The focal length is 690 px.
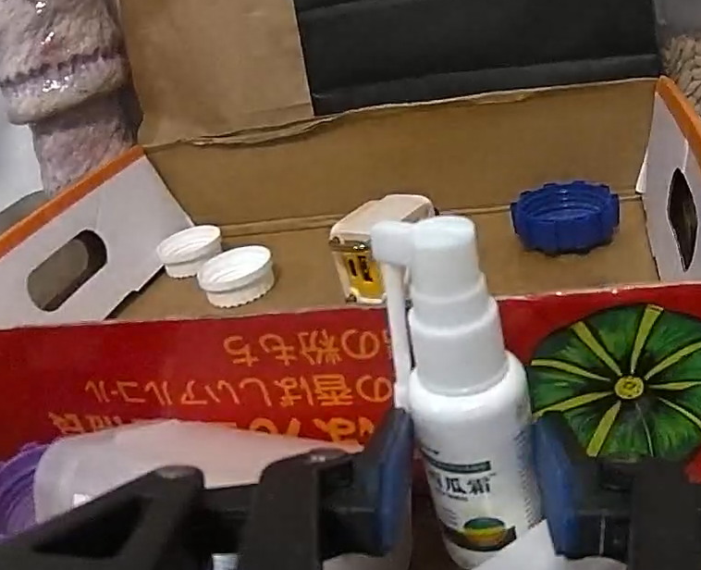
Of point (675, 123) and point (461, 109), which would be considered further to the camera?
point (461, 109)

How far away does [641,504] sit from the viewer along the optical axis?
0.08 metres

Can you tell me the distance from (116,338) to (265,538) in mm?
140

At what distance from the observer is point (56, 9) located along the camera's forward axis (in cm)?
55.3

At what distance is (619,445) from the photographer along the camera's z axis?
17.3cm

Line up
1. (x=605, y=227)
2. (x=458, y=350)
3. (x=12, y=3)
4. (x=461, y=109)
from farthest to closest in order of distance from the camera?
(x=12, y=3) > (x=461, y=109) > (x=605, y=227) > (x=458, y=350)

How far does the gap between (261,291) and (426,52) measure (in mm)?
221

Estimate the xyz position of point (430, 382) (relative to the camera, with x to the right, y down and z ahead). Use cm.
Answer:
(1.4, 1.7, 12.2)

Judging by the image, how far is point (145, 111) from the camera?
2.087 feet

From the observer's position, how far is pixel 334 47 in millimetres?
484

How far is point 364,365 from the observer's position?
181 mm

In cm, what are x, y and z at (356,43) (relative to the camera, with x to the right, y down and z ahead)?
(0.1, -17.4, 47.8)

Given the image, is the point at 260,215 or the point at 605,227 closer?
the point at 605,227

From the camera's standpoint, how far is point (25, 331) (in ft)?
0.70

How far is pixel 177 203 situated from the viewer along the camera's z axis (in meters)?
0.45

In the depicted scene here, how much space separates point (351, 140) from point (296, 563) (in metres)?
0.34

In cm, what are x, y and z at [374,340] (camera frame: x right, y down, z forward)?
(0.6, 1.4, 17.6)

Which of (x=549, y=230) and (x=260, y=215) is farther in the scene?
(x=260, y=215)

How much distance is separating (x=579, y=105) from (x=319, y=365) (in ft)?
0.77

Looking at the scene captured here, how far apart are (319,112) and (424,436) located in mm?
417

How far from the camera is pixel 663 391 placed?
161 mm

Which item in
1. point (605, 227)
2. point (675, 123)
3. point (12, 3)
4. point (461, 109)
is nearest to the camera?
point (675, 123)

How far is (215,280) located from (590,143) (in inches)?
8.37
